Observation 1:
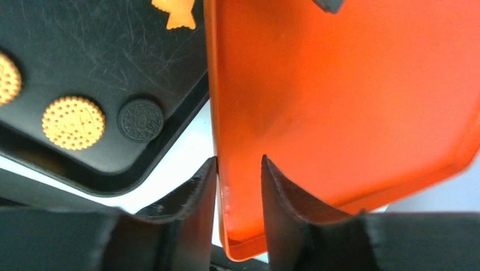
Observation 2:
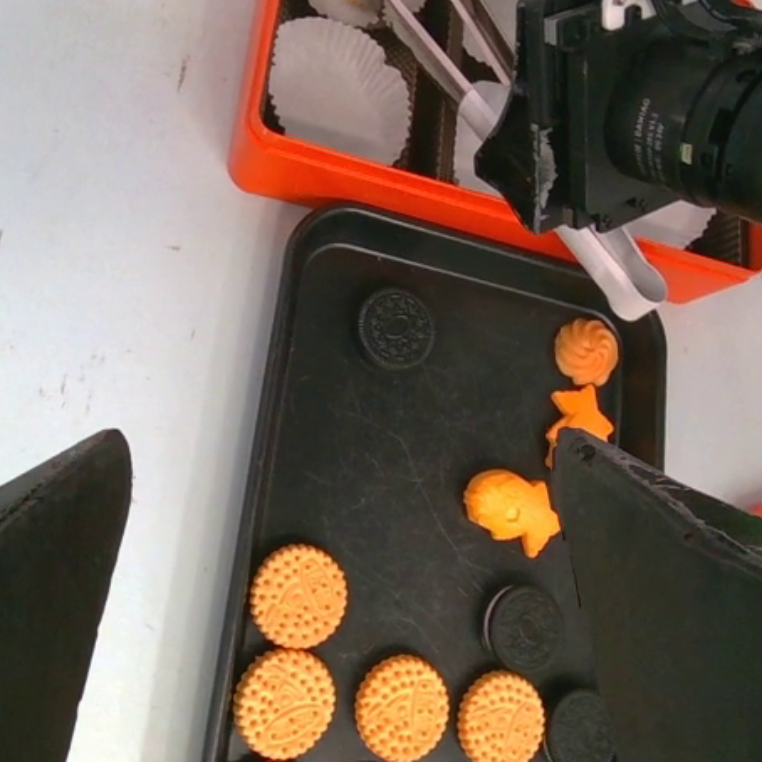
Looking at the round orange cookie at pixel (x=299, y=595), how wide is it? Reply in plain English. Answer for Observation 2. About 1.9 inches across.
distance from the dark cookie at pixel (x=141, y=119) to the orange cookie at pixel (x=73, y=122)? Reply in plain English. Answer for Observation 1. Roughly 2.3 inches.
